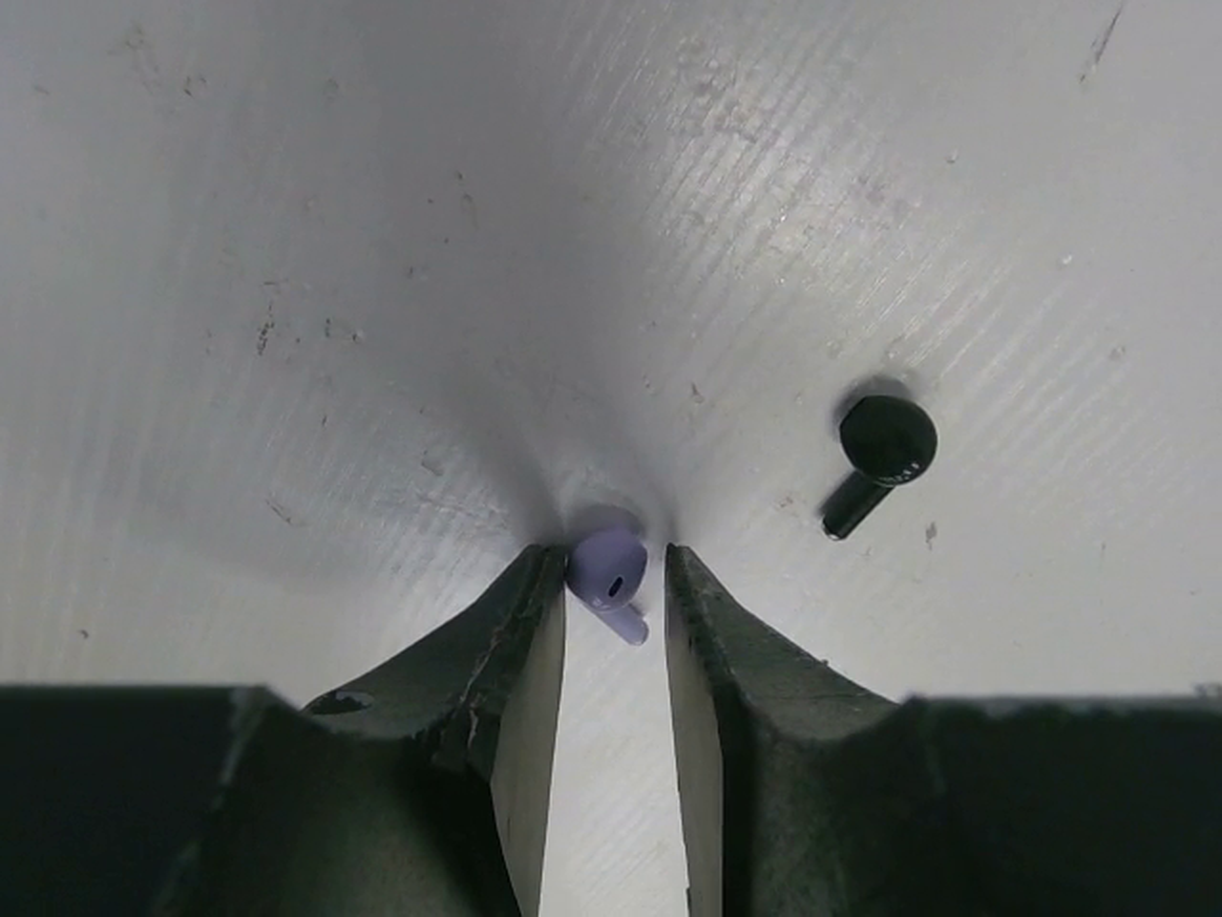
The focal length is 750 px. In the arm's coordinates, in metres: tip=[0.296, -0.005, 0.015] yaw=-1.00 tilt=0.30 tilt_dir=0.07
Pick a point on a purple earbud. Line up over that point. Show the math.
Purple earbud: at (608, 562)
Spot straight below the gripper: (612, 557)
Error right in the picture: about -0.001 m
Error up in the picture: about 0.003 m
Picture right, in the arm's axes = (cos(yaw), sin(yaw)) = (cos(-1.00), sin(-1.00)) = (0.540, -0.841)
Picture up, in the arm's axes = (-sin(yaw), cos(yaw)) = (0.841, 0.540)
Move = error right * picture right + error up * picture up = -0.001 * (0.540, -0.841) + 0.003 * (0.841, 0.540) = (0.002, 0.002) m
Goal = tip + move = (0.296, -0.005) + (0.002, 0.002) = (0.298, -0.003) m
Distance to move = sqrt(0.002^2 + 0.002^2) = 0.003 m
Lined up to begin with (within 0.02 m)? 0.003 < 0.02, so yes
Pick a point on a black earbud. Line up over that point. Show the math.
Black earbud: at (888, 438)
Spot straight below the gripper: (612, 557)
Error right in the picture: about 0.049 m
Error up in the picture: about 0.028 m
Picture right, in the arm's axes = (cos(yaw), sin(yaw)) = (cos(-1.00), sin(-1.00)) = (0.540, -0.841)
Picture up, in the arm's axes = (-sin(yaw), cos(yaw)) = (0.841, 0.540)
Move = error right * picture right + error up * picture up = 0.049 * (0.540, -0.841) + 0.028 * (0.841, 0.540) = (0.050, -0.026) m
Goal = tip + move = (0.296, -0.005) + (0.050, -0.026) = (0.346, -0.031) m
Distance to move = sqrt(0.050^2 + (-0.026)^2) = 0.056 m
Lined up to begin with (within 0.02 m)? 0.056 >= 0.02, so no
